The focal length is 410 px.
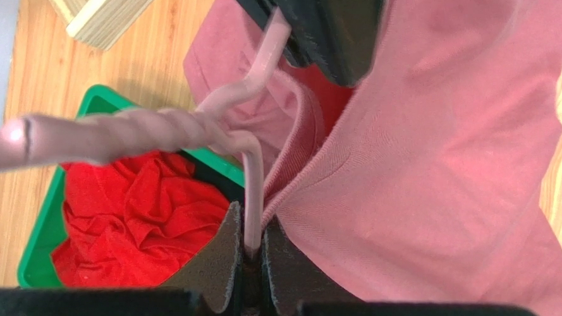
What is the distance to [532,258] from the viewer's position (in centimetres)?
29.9

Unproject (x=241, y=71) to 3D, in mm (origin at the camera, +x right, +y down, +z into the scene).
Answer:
(-40, -85, 403)

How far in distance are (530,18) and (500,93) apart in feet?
0.21

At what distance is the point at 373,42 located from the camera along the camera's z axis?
0.10m

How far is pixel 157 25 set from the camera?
0.45 m

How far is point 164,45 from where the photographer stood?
451 mm

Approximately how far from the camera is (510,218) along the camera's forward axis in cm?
28.6

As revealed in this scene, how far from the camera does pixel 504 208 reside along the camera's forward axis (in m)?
0.28

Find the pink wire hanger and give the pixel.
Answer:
(131,132)

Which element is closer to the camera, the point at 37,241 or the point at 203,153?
the point at 203,153

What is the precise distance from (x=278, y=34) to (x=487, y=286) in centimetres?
27.4

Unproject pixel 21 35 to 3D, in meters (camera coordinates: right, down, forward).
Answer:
(-0.353, -0.168, 0.536)

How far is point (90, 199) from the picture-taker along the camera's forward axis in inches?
15.74

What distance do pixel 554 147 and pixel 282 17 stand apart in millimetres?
300

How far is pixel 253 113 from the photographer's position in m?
0.40

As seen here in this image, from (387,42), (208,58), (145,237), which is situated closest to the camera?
(387,42)

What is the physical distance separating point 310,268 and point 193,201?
1.018 ft

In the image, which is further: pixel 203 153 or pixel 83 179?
pixel 83 179
